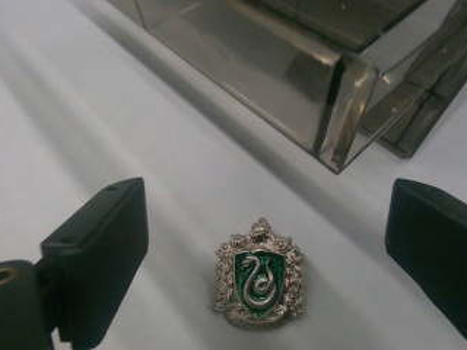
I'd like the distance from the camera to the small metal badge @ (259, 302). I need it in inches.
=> Depth: 4.5 in.
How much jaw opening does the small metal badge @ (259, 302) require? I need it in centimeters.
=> roughly 3.1 cm
